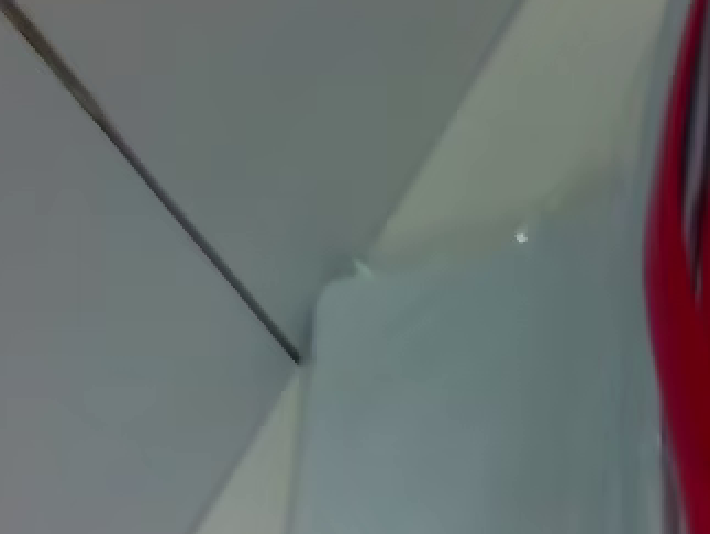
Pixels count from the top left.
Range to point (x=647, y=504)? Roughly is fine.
Approx. 34 centimetres
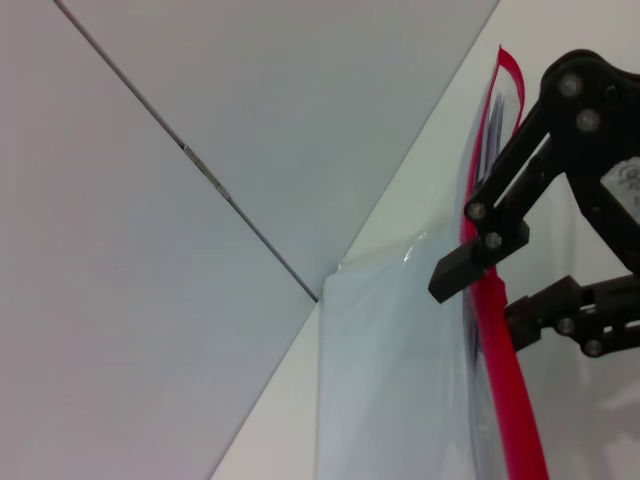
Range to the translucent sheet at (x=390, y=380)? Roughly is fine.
Approx. 37 centimetres
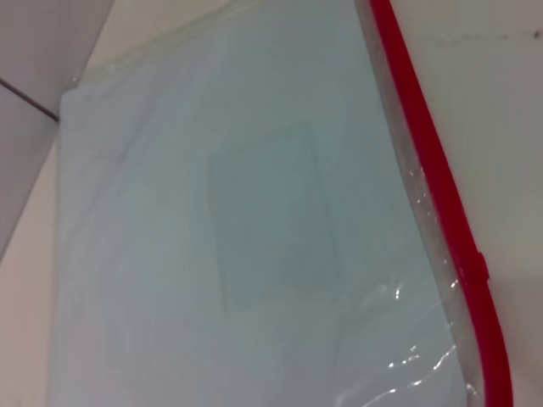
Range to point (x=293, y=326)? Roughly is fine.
Approx. 23 centimetres
